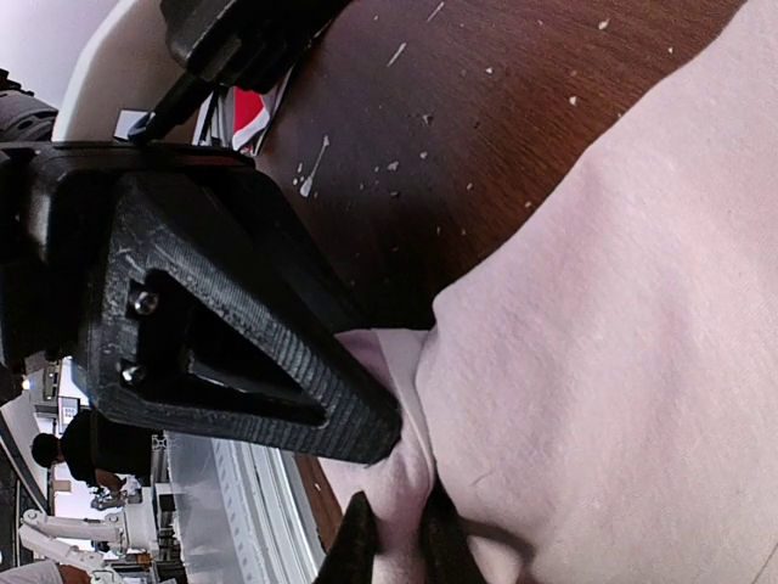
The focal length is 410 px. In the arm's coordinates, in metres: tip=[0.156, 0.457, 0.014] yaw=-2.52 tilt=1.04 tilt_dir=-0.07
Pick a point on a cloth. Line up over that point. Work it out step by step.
Cloth: at (587, 394)
Where the gripper would land: (410, 508)
Offset right in the image ≈ 0.048 m
Offset up in the image ≈ 0.031 m
Image right, in the arm's axes = (cos(yaw), sin(yaw)) = (cos(-2.52), sin(-2.52)) = (-0.813, -0.582)
Image up, in the arm's axes = (-sin(yaw), cos(yaw)) = (0.582, -0.813)
Move = offset right * image right + offset up * image up = 0.048 * (-0.813, -0.582) + 0.031 * (0.582, -0.813) = (-0.021, -0.053) m
Target = tip + move = (0.156, 0.457) + (-0.021, -0.053) = (0.135, 0.404) m
Distance to move = sqrt((-0.021)^2 + (-0.053)^2) = 0.057 m
Already lined up (within 0.02 m)? 0.057 >= 0.02, so no
